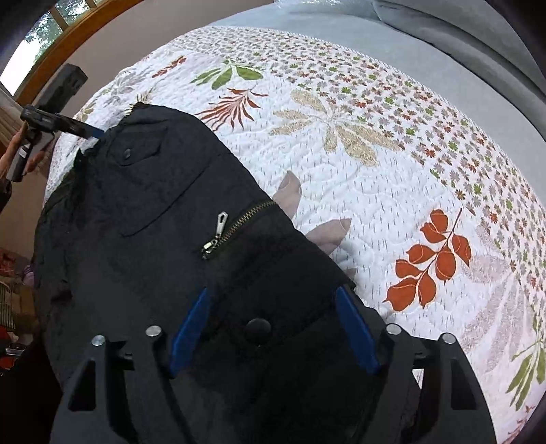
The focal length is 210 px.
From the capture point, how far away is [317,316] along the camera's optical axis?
0.422 ft

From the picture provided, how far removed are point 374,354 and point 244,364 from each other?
97mm

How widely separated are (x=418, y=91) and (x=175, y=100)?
0.367 meters

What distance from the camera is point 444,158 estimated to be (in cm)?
15.5

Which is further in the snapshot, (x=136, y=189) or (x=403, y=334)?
(x=136, y=189)

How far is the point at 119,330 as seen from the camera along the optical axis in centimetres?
14.4

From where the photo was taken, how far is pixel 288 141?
195 mm

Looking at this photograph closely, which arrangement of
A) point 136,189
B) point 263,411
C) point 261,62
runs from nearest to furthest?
point 263,411 → point 136,189 → point 261,62

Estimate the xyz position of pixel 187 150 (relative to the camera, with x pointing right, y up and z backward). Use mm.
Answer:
(-93, 88, -201)

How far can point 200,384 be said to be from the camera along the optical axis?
0.399 ft

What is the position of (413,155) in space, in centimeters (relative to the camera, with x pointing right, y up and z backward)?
(13.9, 7.6, -16.4)

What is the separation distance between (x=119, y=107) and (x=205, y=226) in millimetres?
413

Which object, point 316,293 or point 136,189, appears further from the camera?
point 136,189

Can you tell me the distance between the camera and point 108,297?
0.157 m

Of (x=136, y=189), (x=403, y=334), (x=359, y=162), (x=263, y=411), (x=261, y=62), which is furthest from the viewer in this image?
(x=261, y=62)

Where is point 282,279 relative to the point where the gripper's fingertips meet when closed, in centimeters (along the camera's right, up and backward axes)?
(0.5, 0.4, -1.0)

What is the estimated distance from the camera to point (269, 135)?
20.2 centimetres

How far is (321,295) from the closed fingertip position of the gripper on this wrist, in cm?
3.1

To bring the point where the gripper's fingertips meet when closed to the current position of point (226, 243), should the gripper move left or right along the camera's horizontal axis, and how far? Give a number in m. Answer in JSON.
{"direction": "left", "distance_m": 0.037}

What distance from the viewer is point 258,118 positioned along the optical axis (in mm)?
214

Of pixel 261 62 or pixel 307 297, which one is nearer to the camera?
pixel 307 297

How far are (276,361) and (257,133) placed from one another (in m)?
0.209

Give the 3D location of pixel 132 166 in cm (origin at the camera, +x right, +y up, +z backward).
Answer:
(-17.5, 8.1, -21.0)

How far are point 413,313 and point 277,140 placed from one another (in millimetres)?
196

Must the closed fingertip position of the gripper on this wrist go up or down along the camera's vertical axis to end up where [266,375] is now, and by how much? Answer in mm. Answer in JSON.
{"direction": "down", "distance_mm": 63}

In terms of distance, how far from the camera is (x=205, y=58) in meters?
0.303

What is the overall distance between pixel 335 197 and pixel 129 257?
0.201m
